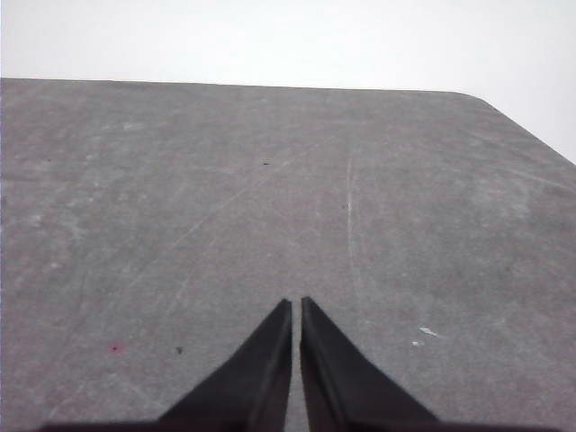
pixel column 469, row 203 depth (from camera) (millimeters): 411
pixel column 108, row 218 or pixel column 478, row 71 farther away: pixel column 478, row 71
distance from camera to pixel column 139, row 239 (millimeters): 328
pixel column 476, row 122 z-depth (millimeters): 616
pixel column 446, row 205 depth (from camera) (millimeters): 404
